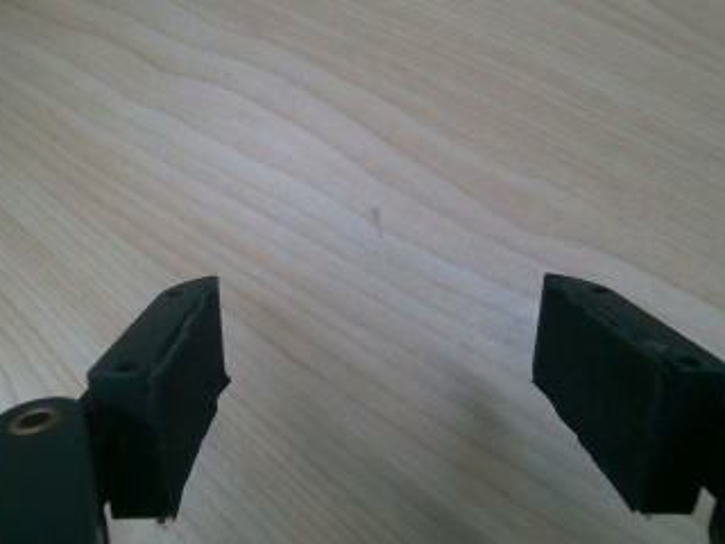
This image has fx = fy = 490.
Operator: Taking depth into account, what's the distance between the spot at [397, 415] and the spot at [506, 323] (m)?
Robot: 0.038 m
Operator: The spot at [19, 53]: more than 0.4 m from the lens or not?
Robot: nope
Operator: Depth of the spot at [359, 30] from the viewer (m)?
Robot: 0.176 m
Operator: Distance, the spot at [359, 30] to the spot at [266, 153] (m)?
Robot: 0.061 m
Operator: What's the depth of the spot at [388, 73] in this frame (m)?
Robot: 0.167 m
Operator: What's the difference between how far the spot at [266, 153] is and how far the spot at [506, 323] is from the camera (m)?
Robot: 0.023 m
